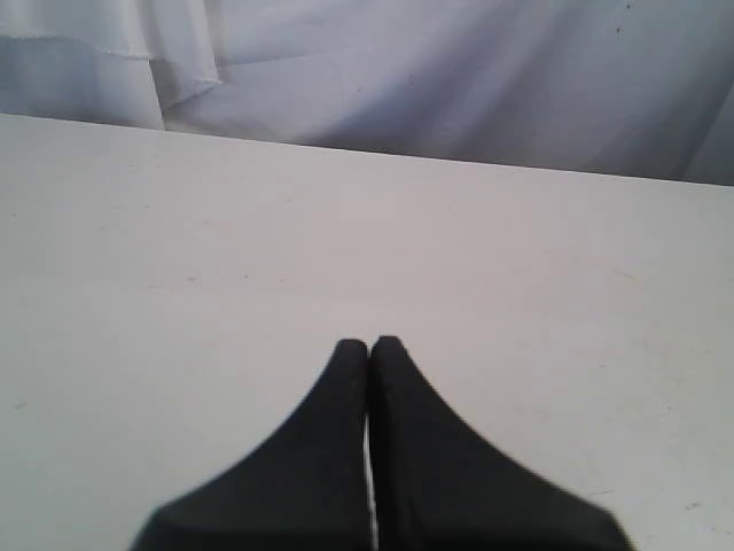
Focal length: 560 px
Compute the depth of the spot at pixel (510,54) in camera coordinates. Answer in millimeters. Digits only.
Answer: 816
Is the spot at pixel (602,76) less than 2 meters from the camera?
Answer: yes
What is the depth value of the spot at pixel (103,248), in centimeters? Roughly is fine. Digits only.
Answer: 48
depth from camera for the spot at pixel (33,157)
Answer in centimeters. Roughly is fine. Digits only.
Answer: 61
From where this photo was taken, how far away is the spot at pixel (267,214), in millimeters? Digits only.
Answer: 545
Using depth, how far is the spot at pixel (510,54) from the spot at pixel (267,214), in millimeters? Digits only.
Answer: 476
